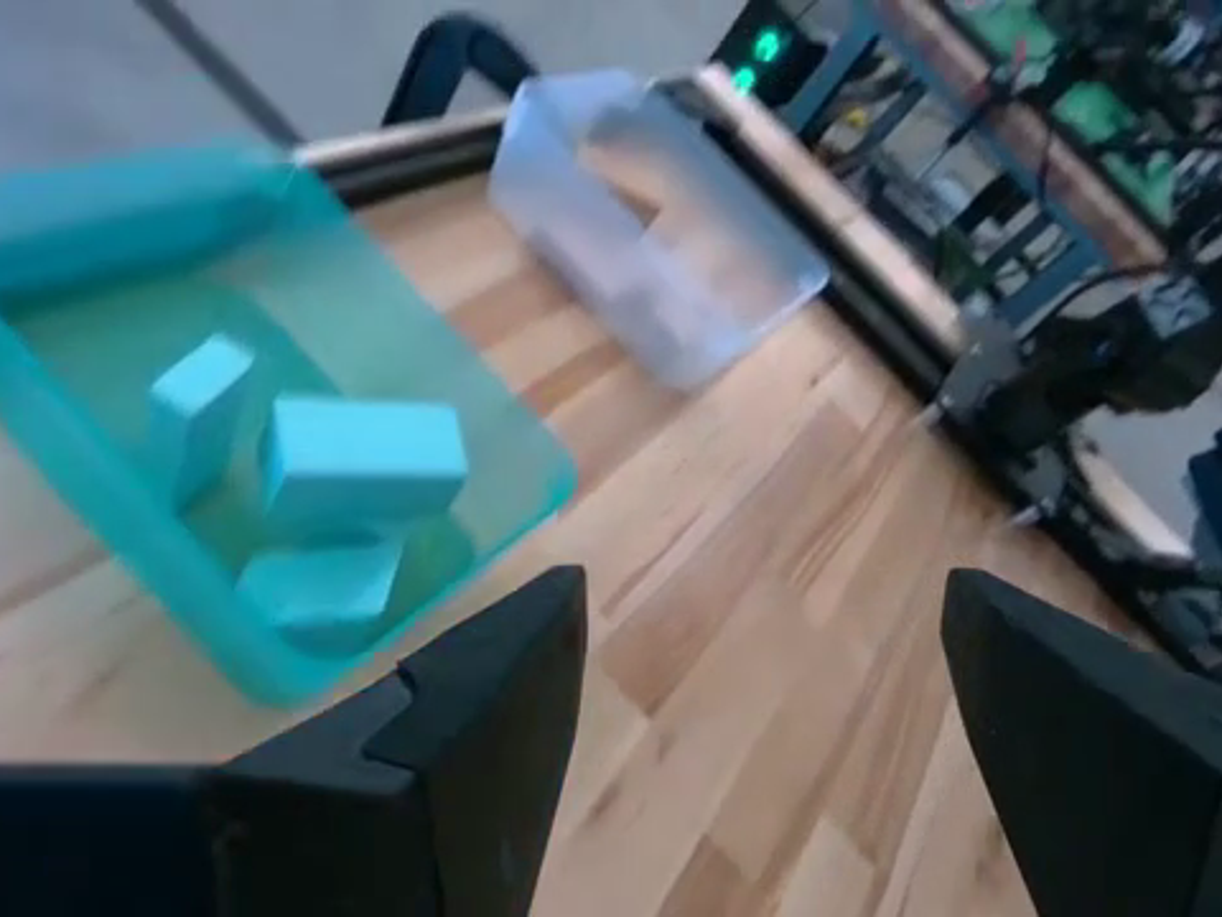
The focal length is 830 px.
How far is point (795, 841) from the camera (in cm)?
35.4
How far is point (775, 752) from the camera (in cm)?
37.5
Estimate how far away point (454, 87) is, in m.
0.499
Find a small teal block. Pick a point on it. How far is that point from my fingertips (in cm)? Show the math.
Where the fingertips would meet: at (781, 610), depth: about 11.0 cm
Small teal block: at (362, 457), depth: about 26.8 cm
Forward = object depth - fingertip depth = 26.8 - 11.0 = 15.8 cm
Right of the fingertips: about -12.1 cm
Down from the fingertips: about -2.2 cm
Straight-line distance = sqrt(forward^2 + right^2 + down^2) = sqrt(15.8^2 + (-12.1)^2 + (-2.2)^2) = 20.0 cm
